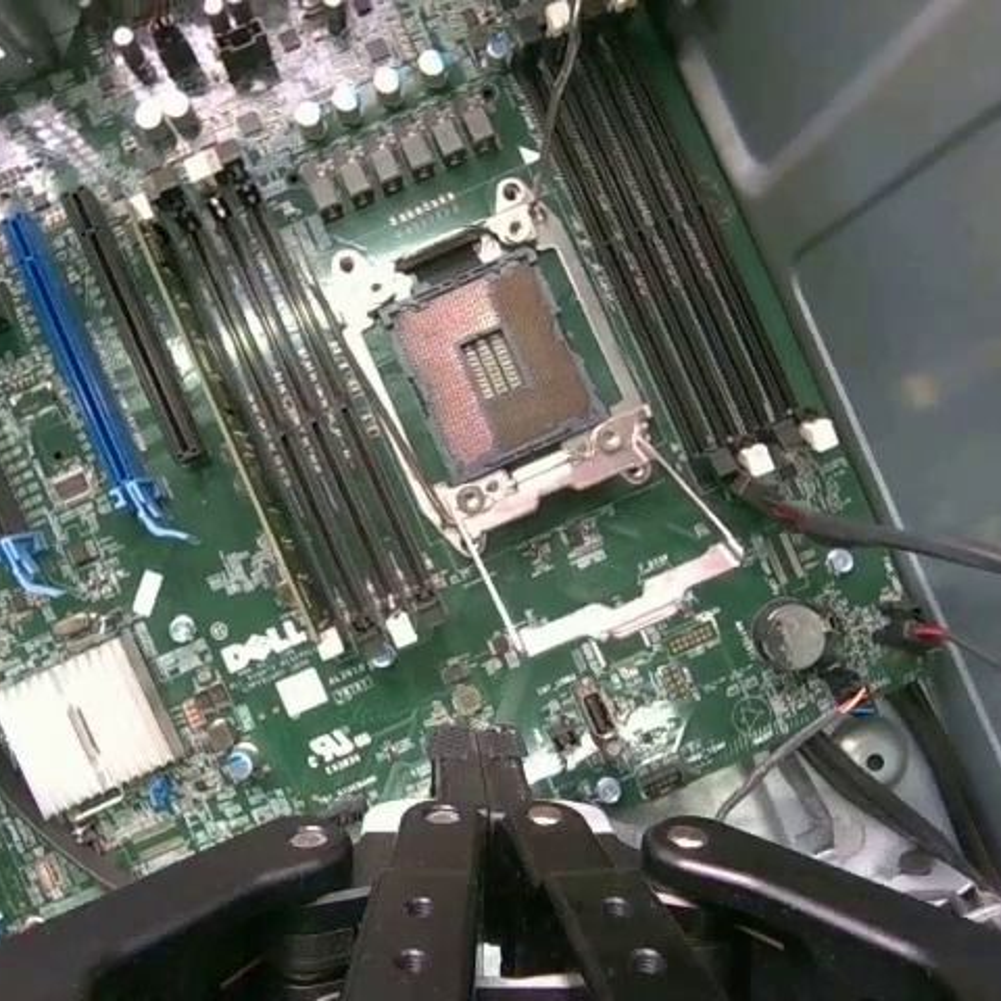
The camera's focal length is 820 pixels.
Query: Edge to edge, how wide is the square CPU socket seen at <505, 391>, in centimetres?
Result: Approx. 4.8 cm
